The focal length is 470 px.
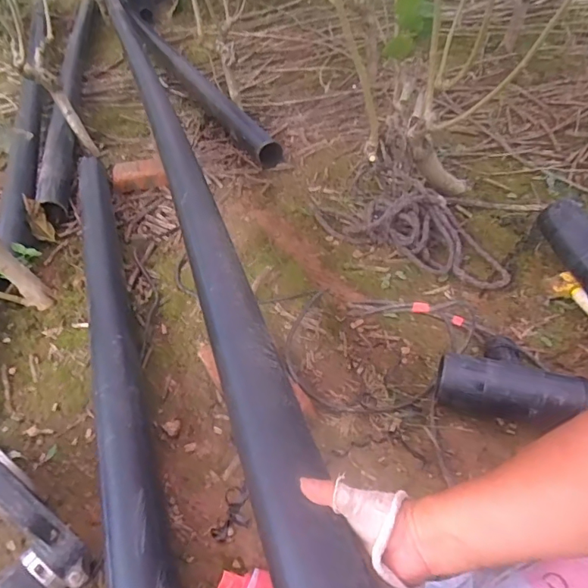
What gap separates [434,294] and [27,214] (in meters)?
1.12

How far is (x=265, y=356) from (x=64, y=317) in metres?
0.69

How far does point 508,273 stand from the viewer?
3.551 feet

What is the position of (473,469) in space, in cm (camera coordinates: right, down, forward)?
(28.0, 27.3, 73.4)

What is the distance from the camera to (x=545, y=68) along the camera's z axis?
204.7 cm

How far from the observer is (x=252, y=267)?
1.14 meters

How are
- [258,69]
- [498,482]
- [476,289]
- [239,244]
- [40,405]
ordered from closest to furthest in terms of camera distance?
[498,482] < [40,405] < [476,289] < [239,244] < [258,69]

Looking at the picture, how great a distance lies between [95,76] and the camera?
7.589 feet

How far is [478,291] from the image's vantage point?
41.17 inches

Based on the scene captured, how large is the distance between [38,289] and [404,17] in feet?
3.61

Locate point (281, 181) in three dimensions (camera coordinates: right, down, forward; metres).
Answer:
(-0.039, -0.350, 1.470)

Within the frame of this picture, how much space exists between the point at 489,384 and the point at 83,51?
8.119ft

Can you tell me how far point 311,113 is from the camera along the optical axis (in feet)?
6.09

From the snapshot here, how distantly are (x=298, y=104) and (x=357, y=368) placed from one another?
1.40m

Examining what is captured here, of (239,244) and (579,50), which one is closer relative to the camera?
(239,244)

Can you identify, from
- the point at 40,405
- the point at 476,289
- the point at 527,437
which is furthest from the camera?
the point at 476,289

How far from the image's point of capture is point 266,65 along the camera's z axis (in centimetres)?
222.7

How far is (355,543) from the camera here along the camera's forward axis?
1.472 feet

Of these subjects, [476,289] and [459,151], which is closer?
[476,289]

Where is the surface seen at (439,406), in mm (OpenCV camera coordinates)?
(246, 191, 802)

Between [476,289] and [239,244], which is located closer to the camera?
[476,289]

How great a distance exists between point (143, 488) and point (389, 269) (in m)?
0.70

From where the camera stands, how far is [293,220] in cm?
125.9
